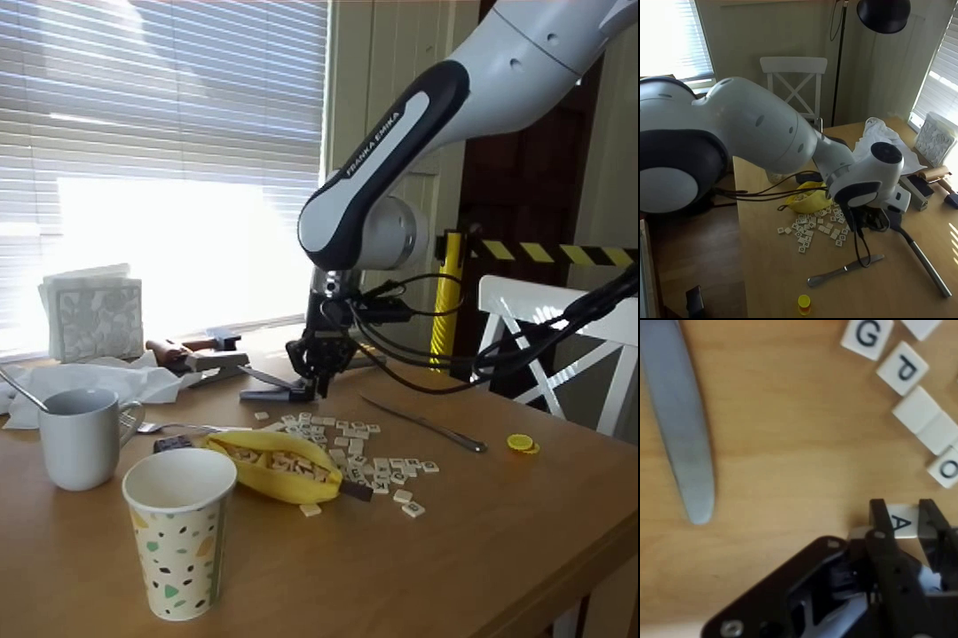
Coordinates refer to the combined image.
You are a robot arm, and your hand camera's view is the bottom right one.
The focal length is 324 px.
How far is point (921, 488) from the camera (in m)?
0.19
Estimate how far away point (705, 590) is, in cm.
21.1
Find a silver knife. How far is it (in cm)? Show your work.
Position in the image: (680, 430)
Endpoints: (658, 424), (704, 411)
Span in the image = √((704 − 658)² + (424 − 411)²) = 48 px
Real span ≈ 2.4 cm
Depth = focal length × real span / span in the image = 324 × 2.4 / 48 = 16.2 cm
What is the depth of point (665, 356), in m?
0.14
